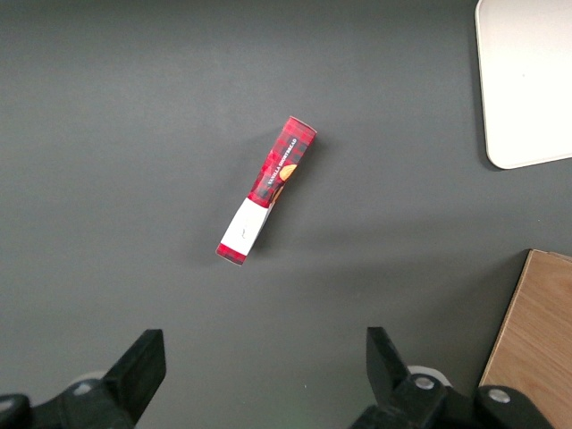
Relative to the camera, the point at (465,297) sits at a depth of 0.592 m.
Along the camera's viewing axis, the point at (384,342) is 0.129 m out.
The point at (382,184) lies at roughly 0.558 m from the camera.
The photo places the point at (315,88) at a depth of 0.531 m.
